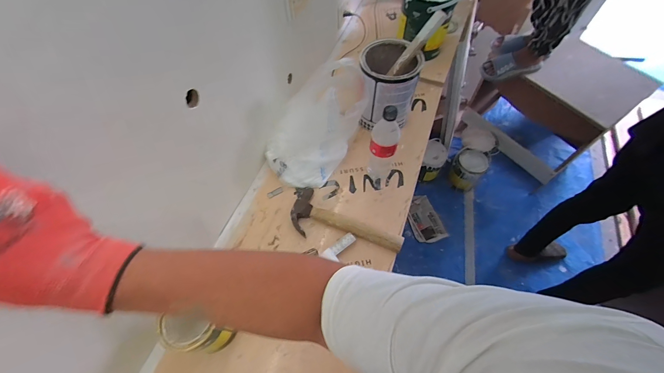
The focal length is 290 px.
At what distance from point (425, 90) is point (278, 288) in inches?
36.87

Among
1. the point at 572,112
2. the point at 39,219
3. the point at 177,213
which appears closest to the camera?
the point at 39,219

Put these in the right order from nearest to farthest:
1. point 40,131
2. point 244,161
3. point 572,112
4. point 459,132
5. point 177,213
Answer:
1. point 40,131
2. point 177,213
3. point 244,161
4. point 572,112
5. point 459,132

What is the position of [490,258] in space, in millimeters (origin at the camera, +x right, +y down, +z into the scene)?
(848, 386, 1557)

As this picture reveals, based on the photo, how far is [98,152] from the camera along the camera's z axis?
1.490ft

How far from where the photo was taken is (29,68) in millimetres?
388

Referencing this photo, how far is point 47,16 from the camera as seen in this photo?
39.8cm

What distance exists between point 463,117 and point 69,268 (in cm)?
196.6

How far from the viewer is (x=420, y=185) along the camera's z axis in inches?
75.03

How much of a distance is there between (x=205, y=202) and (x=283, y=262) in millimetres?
428

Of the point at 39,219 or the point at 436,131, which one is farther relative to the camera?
the point at 436,131

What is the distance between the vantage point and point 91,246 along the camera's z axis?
256mm

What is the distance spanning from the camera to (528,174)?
1.700 m

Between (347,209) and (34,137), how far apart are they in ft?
1.903

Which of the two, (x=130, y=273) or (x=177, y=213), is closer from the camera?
(x=130, y=273)

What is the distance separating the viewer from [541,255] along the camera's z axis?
4.907ft

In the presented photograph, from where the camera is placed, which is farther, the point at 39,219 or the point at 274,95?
the point at 274,95

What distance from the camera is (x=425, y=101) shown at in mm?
929

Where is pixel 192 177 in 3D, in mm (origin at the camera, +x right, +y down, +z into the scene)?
(-304, -20, 633)

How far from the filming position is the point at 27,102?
384mm

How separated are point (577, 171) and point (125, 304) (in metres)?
2.278

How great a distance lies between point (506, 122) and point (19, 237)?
2347 mm

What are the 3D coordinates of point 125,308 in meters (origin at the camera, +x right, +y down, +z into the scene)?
(-0.182, 0.107, 0.256)
